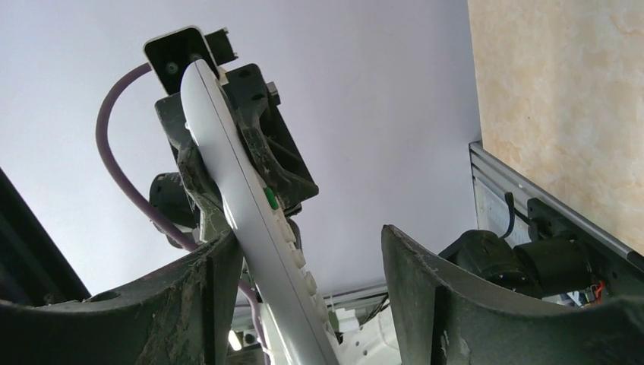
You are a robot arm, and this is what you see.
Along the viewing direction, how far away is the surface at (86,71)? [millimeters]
Around 575 mm.
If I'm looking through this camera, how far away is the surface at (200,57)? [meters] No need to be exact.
Around 0.23 m.
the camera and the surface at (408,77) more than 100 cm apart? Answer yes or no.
No.
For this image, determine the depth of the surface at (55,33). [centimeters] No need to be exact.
Around 55 cm.
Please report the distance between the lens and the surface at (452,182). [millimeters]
Around 670 mm.
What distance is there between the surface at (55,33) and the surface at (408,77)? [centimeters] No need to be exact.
Around 61 cm.
